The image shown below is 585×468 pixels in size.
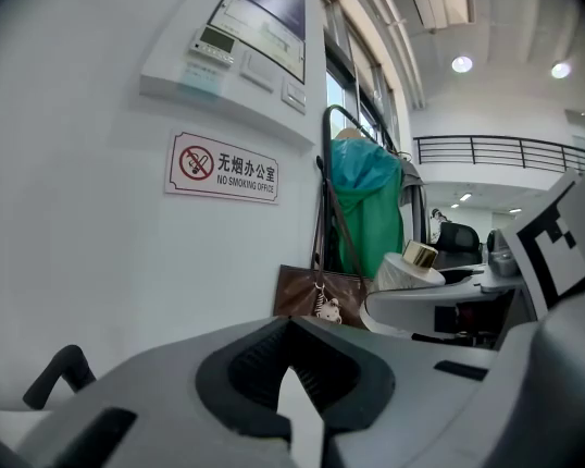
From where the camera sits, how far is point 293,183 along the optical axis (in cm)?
42.9

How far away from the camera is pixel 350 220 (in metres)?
0.574

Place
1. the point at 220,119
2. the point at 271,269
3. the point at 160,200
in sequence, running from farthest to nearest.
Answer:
the point at 271,269
the point at 220,119
the point at 160,200

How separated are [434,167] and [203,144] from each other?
5638 millimetres

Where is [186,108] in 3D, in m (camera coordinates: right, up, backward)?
(-0.190, 0.229, -0.222)

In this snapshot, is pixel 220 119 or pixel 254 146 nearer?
pixel 220 119

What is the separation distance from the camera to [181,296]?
255 mm

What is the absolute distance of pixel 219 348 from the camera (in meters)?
0.063

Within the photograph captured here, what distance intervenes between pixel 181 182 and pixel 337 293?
0.441 m

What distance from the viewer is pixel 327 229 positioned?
487 mm

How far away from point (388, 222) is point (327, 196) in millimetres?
228

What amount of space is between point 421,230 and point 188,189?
0.681 meters

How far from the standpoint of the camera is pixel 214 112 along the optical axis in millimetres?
260

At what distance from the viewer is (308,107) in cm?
39.5

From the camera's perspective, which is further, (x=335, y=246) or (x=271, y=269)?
(x=335, y=246)

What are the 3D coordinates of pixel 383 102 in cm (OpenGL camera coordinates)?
(184.9, 265.0, -257.9)

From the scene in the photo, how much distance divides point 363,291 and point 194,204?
480 millimetres

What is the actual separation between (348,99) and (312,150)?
152.0 cm

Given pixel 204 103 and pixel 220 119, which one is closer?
pixel 204 103

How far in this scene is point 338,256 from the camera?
0.518m

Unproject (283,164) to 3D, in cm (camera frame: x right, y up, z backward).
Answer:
(-2.3, 17.8, -40.4)

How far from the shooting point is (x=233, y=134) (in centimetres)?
29.9

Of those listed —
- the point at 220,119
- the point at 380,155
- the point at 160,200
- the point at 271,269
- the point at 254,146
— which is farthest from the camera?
the point at 380,155
